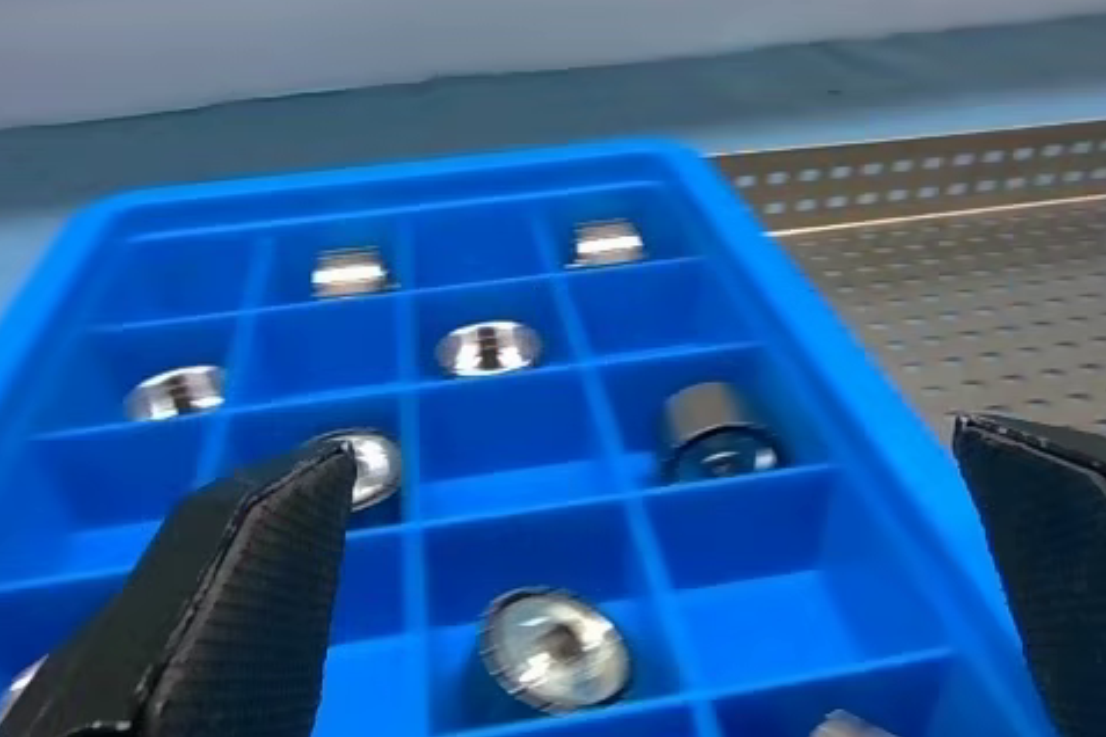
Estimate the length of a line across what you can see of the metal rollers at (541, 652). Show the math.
Actual span ≈ 3.1 cm
Opposite edges: (483, 652), (629, 652)
Span in pixels = 629 - 483 = 146 px
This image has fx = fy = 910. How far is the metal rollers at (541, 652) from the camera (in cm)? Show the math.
Depth = focal length * actual span / span in pixels = 910 * 3.1 / 146 = 19.3 cm
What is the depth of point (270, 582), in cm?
7.8
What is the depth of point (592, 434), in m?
0.259
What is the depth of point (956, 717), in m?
0.169
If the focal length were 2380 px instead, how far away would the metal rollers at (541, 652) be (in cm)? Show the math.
Depth = focal length * actual span / span in pixels = 2380 * 3.1 / 146 = 50.5 cm
